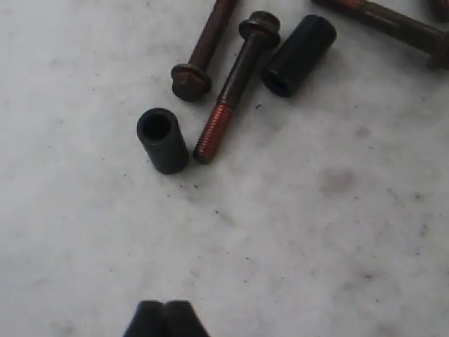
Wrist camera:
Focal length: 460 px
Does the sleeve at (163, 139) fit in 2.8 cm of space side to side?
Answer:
Yes.
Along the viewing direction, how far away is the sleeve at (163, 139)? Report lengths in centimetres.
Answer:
Estimated at 18.9 cm.
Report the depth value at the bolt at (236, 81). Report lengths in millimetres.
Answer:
I'd estimate 216 mm.
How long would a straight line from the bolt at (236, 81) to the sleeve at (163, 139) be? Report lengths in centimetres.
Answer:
Somewhere around 5.3 cm.
